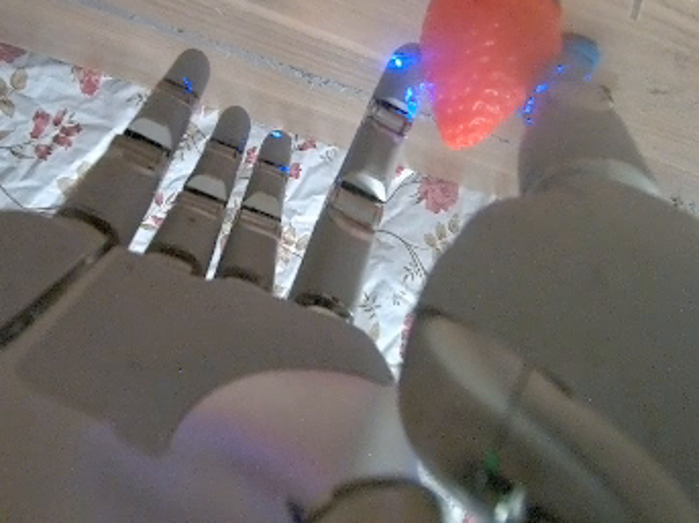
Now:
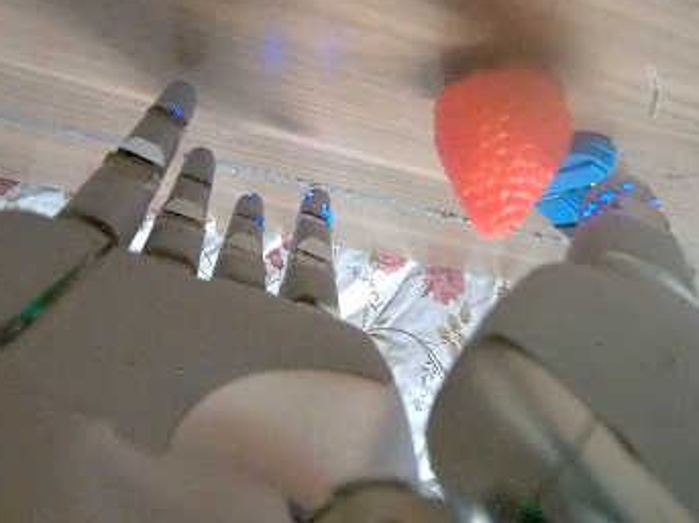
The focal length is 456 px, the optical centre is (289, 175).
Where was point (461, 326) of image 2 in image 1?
[448, 235]
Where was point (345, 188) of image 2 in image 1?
[338, 81]
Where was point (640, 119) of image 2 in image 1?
[624, 21]
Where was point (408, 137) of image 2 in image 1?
[392, 25]
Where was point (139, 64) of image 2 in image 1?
out of view
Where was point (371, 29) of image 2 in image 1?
out of view
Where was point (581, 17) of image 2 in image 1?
out of view
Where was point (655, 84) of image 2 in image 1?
out of view
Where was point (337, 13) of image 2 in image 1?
out of view
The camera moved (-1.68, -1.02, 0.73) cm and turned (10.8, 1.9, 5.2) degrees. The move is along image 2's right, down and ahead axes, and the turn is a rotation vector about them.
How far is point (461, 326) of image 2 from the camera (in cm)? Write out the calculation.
Same point in image 1: (448, 235)
Lens distortion: small, but non-square pixels can throw off triangulation
Depth ≈ 60.2 cm
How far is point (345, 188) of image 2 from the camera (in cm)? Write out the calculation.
Same point in image 1: (338, 81)
Lens distortion: small, but non-square pixels can throw off triangulation
Depth ≈ 31.0 cm
